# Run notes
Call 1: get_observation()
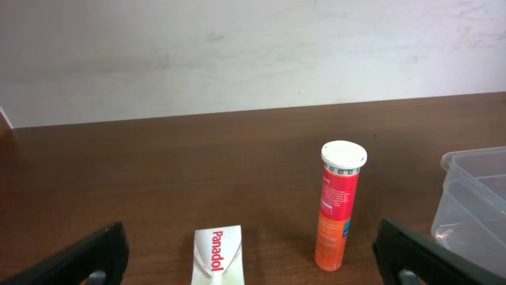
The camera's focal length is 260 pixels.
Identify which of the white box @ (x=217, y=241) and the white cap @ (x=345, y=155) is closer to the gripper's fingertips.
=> white cap
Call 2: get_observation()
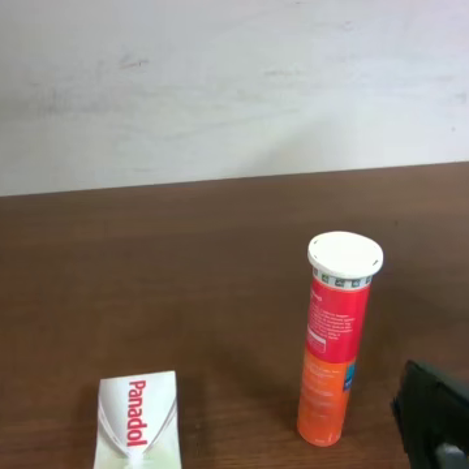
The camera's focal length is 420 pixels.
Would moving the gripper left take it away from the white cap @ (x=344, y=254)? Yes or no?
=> Yes
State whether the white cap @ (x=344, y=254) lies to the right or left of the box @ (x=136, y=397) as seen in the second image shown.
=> right
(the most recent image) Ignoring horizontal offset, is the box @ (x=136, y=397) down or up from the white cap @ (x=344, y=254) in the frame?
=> down
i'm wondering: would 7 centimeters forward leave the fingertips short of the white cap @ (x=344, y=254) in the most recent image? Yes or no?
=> Yes
